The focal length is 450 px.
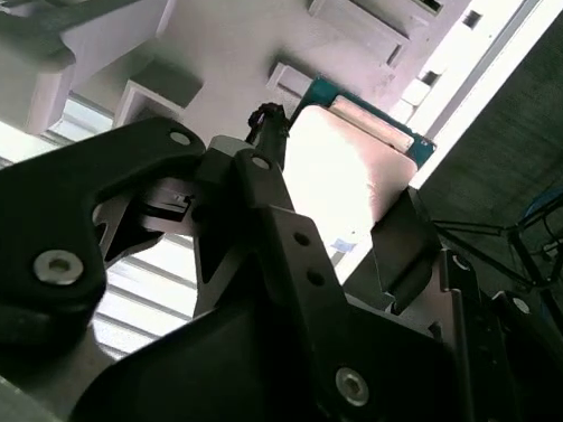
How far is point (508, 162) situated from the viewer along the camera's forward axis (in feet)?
3.905

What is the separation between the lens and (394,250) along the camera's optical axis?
0.141 meters

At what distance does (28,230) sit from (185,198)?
41mm

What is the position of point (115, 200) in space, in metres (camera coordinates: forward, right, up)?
(0.089, -0.033, 0.002)

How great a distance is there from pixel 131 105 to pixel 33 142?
0.368 ft

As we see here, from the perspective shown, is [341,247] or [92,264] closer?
[92,264]

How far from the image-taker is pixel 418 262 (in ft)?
0.417

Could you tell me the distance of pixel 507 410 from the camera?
0.073 meters

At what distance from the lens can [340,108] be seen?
5.20 inches

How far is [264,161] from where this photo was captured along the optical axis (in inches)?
4.49

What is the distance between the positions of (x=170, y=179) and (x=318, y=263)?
0.040m

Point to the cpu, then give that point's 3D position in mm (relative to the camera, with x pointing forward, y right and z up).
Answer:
[348, 166], at (140, 21, 14)

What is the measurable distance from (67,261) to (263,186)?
4.6 centimetres

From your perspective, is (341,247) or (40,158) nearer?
(40,158)

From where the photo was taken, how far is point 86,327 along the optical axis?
0.224 ft

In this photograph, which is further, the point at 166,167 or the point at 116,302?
the point at 116,302

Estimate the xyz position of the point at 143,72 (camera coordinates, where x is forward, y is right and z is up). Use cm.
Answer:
(25.2, -7.8, 7.9)

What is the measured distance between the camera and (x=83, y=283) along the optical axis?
0.066 m
